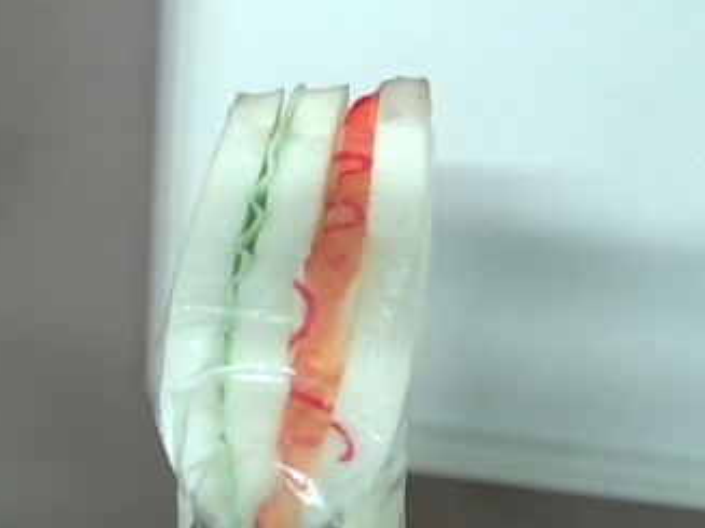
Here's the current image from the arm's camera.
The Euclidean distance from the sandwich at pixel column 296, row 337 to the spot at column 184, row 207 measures 240 mm.
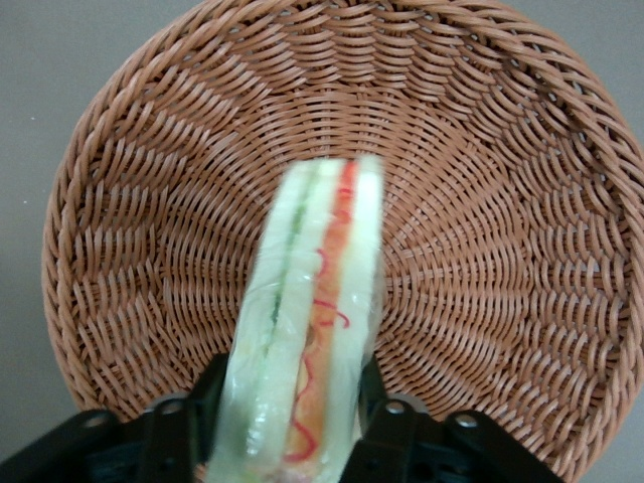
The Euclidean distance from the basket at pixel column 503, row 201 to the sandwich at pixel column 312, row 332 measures 137 mm.
